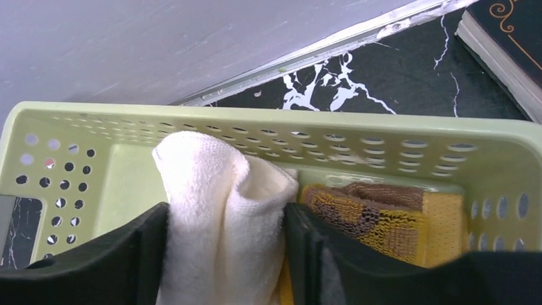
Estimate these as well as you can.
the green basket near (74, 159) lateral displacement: 128 millimetres to the left.
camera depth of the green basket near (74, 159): 247 millimetres.
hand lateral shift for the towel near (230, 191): 2 millimetres to the right.
